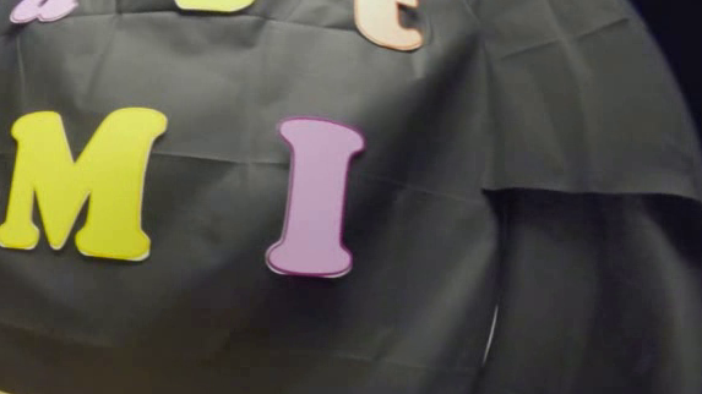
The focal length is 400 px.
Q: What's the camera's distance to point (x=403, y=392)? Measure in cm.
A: I'd estimate 78.3cm.
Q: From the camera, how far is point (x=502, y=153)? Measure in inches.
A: Somewhere near 37.8in.
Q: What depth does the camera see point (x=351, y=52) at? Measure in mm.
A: Looks like 863mm.
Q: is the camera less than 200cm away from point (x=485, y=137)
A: Yes.
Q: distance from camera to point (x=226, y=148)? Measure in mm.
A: Depth: 735mm.
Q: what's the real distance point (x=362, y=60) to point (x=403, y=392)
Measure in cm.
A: I'd say 82.4cm.
